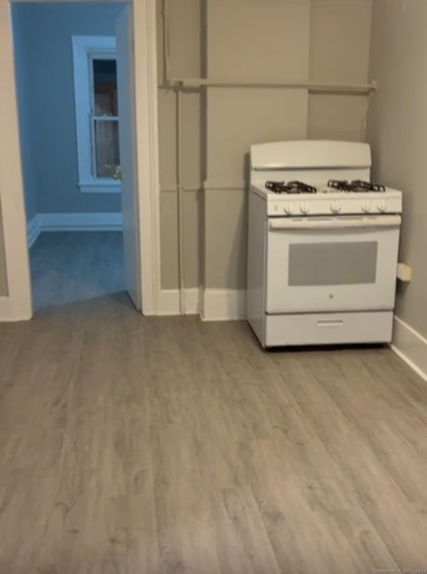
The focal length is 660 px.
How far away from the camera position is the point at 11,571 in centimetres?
199

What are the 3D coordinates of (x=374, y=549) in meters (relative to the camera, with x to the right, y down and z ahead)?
(0.51, 0.83, 2.08)

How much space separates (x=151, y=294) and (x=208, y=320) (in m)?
0.42

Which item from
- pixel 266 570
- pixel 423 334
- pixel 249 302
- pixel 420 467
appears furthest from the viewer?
pixel 249 302

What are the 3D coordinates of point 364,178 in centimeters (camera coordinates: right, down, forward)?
(93, -67, 405)

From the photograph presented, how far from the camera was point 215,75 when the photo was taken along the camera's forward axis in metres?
3.89

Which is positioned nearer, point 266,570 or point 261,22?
point 266,570

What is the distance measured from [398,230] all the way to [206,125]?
4.29 feet

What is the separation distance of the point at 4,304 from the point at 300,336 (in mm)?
1953

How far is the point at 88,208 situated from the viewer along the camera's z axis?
24.2 ft

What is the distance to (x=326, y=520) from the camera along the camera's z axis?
223 cm

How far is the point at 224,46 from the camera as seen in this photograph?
386 cm

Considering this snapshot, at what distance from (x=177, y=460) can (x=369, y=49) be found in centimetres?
286

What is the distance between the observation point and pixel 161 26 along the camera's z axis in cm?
393

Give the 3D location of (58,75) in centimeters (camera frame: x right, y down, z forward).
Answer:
(-165, -225, 696)

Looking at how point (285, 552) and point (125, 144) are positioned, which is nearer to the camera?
point (285, 552)

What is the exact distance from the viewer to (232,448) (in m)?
2.70

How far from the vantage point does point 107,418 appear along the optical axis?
117 inches

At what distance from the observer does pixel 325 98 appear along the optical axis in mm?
4162

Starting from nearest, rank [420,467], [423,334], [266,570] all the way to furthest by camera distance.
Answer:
[266,570], [420,467], [423,334]

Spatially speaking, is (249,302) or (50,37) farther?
(50,37)

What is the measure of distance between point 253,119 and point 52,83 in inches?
148

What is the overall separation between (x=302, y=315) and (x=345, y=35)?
1.80 m
